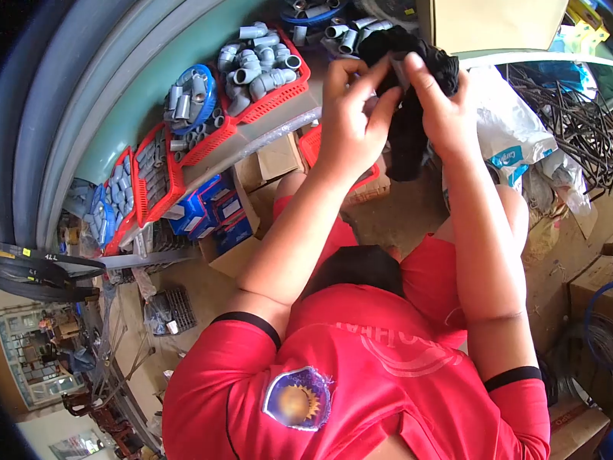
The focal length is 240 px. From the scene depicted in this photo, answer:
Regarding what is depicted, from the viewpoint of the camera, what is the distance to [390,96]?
207 mm

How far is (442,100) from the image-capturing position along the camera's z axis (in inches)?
6.72

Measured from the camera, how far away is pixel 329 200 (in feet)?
0.912

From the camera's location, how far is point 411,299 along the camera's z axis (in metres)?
0.385

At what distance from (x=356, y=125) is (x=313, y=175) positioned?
0.082 meters

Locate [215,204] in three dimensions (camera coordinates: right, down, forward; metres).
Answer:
(-0.402, -0.111, 0.978)

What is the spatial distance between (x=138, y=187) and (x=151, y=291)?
1.024 m

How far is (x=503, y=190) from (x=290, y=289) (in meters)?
0.371

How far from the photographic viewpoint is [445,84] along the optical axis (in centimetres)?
16.4

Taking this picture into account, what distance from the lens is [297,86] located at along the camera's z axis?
430mm

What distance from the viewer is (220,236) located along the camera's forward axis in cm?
110.4

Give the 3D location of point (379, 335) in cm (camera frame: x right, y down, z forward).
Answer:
(9.1, 13.5, 27.1)

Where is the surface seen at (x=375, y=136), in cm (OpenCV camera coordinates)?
(7.1, -9.9, 22.7)

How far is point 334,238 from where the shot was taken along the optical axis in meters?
0.574

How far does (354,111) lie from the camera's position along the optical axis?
0.695 ft
